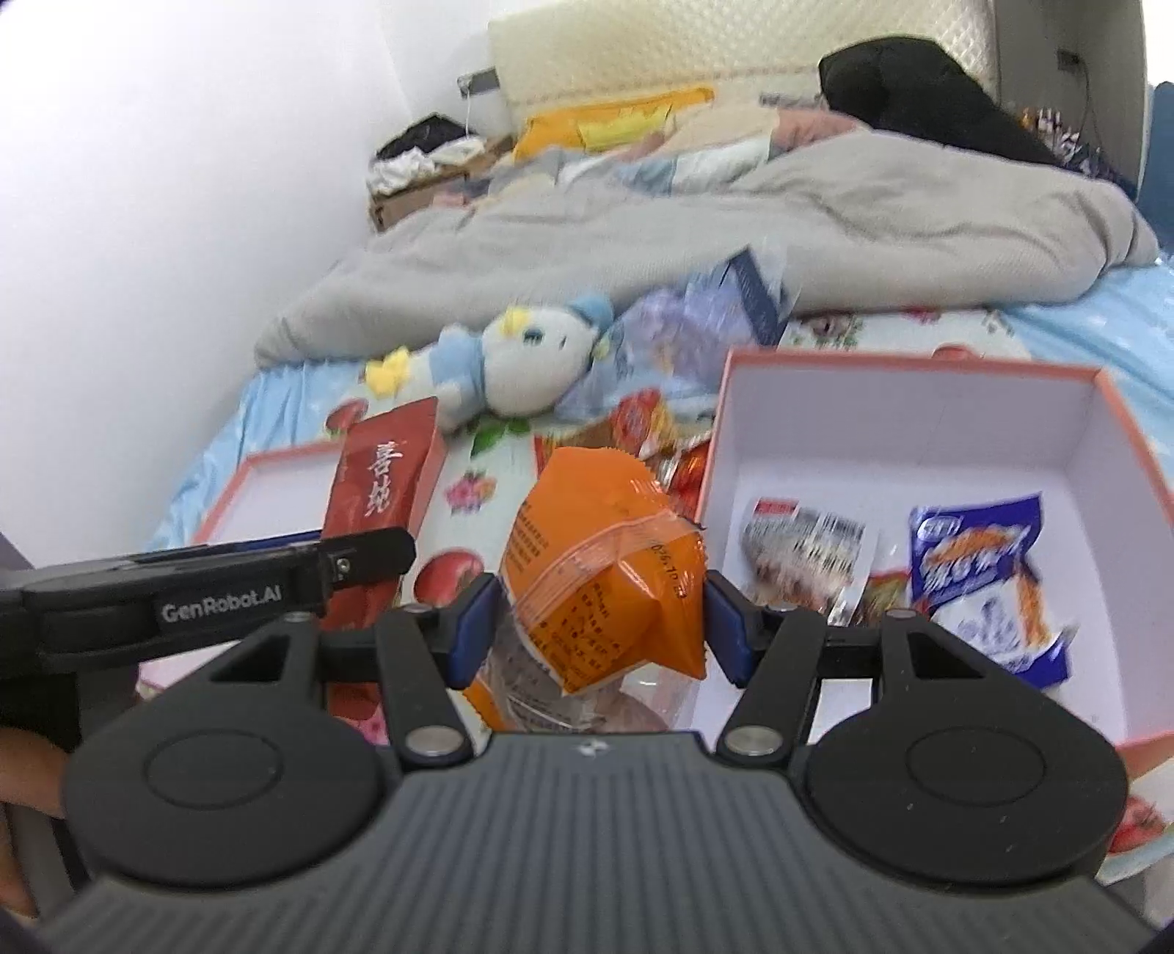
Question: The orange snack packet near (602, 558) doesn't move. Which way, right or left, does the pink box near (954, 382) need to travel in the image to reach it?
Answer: Left

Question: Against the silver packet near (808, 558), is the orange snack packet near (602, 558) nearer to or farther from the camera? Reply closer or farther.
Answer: Closer

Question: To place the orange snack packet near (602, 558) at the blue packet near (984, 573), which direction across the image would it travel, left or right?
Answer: Right

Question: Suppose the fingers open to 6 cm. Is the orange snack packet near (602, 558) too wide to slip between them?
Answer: No

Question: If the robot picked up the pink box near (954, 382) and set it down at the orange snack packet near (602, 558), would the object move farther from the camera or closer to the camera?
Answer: Closer

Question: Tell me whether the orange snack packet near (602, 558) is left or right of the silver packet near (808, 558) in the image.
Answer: Left

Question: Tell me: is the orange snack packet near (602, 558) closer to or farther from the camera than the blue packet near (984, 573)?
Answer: Closer

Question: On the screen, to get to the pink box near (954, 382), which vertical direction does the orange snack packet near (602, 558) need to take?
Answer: Up

